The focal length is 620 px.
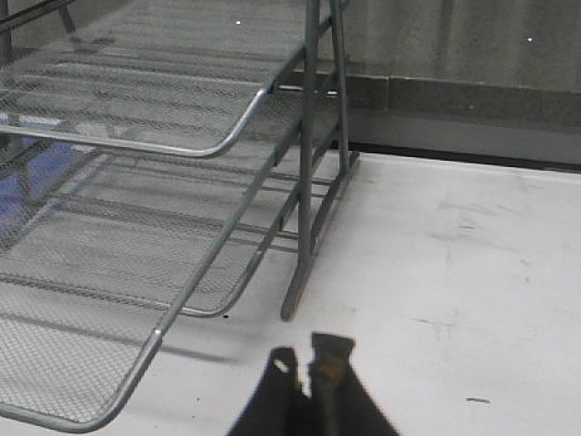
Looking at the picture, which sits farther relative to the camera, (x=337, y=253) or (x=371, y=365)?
(x=337, y=253)

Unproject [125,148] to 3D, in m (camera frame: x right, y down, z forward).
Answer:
(-0.109, -0.045, 0.410)

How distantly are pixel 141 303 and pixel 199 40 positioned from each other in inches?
10.56

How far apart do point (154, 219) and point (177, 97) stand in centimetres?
17.4

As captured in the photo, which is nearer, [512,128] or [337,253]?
[337,253]

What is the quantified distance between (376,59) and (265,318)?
35.6cm

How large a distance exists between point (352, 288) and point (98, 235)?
0.246 metres

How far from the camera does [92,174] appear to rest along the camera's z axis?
681mm

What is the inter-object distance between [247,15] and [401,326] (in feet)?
1.182

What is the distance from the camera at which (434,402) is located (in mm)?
420

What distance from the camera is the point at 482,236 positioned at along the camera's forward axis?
0.580m

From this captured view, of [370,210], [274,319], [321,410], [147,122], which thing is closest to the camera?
[321,410]

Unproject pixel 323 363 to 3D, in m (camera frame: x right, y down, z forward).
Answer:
(0.006, 0.024, 0.103)

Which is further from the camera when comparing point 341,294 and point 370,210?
point 370,210

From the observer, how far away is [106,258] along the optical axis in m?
0.558

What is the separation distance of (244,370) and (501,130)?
39.5cm

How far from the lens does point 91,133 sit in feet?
1.402

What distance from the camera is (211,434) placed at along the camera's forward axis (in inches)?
15.88

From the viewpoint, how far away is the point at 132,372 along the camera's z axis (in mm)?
314

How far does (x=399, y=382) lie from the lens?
43.6cm

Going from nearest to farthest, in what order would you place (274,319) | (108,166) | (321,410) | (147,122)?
(321,410), (147,122), (274,319), (108,166)

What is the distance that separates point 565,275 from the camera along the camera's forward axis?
1.736 feet

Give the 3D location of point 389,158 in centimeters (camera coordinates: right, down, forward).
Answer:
(11.4, -6.8, 71.1)
